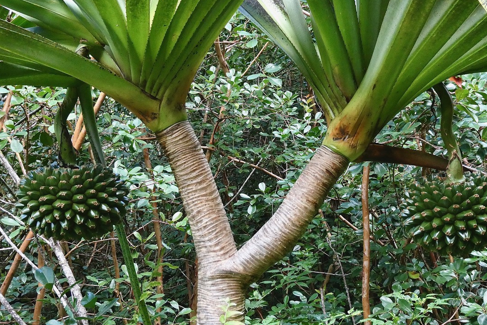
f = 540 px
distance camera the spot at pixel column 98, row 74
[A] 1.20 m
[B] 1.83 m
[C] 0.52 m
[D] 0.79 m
[D] 0.79 m

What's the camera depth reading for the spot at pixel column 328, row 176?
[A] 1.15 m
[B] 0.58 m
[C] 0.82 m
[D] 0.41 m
[C] 0.82 m

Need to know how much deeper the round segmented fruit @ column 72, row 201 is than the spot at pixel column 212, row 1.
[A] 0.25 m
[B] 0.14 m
[B] 0.14 m

